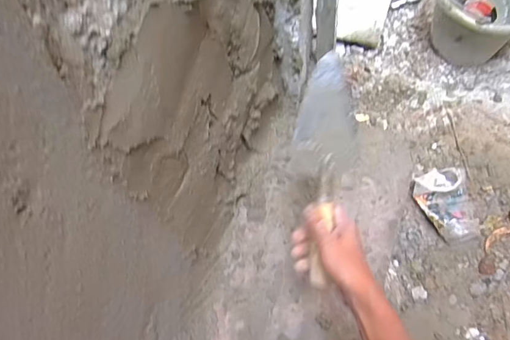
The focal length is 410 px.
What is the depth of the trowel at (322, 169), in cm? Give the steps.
Edges: (345, 70), (310, 282)
True size ≈ 29.1 cm
Apparent size = sqrt((345 - 310)^2 + (282 - 70)^2) = 215 px
Distance = focal length * true size / apparent size = 410 * 29.1 / 215 = 55.5 cm
